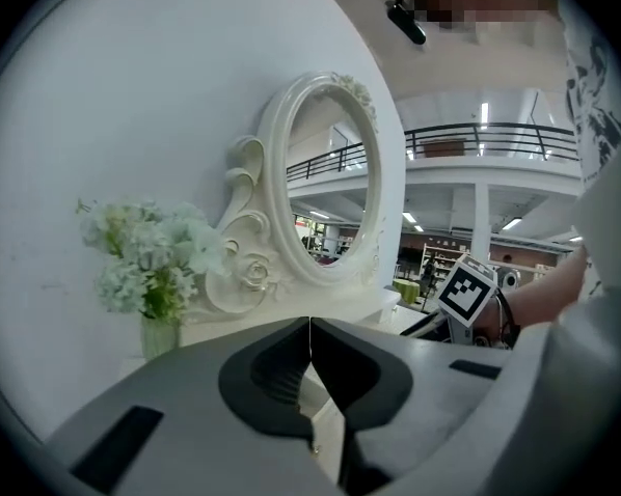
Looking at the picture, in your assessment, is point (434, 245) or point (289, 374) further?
point (434, 245)

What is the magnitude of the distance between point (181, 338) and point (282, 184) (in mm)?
305

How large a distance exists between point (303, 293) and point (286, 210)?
207mm

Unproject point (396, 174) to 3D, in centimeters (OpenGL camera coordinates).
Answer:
(53.9, 45.7, -85.8)

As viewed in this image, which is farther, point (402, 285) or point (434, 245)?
point (434, 245)

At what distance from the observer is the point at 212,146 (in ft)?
0.733

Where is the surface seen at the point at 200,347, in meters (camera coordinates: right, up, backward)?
(-0.055, -0.050, -0.062)

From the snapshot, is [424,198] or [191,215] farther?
[424,198]

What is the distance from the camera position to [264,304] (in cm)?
30.3

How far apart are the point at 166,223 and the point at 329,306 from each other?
1.320ft

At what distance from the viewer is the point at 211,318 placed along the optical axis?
0.746 feet

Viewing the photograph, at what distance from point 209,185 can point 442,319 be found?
430 millimetres

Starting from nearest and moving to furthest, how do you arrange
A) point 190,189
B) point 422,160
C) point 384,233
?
1. point 190,189
2. point 384,233
3. point 422,160

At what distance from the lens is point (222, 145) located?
0.773 ft

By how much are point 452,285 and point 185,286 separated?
303 mm

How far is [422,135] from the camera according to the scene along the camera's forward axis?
2.510 metres

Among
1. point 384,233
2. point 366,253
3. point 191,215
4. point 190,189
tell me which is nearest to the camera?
point 191,215

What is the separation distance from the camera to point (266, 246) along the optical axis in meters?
0.287

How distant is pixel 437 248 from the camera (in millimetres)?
5030

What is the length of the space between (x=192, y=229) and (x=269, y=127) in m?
0.236

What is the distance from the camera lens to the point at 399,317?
598mm

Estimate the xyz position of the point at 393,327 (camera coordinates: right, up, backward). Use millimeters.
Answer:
(302, -293, -507)

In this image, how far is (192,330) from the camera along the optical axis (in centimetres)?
19.8
